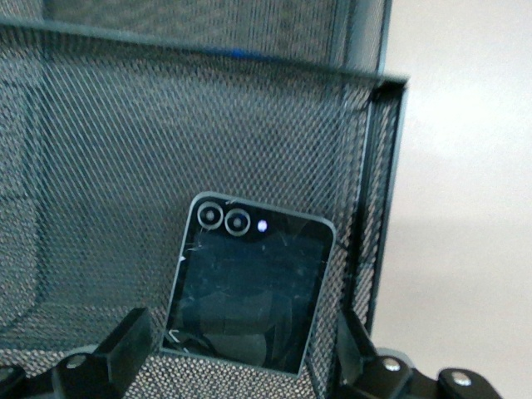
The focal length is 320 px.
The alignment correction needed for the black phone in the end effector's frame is 0.0 inches right and 0.6 inches up.
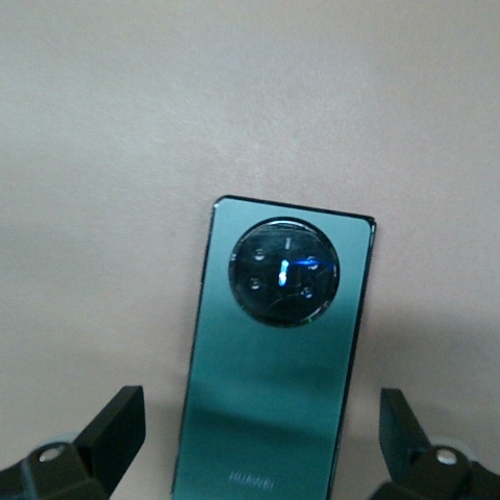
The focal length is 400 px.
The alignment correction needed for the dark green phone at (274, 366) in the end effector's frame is 0.1 inches right and 0.4 inches up.
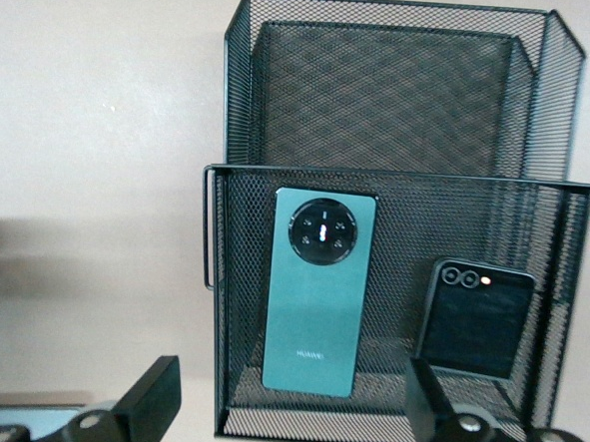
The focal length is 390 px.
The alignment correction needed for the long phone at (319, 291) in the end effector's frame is 0.4 inches right and 0.1 inches up.
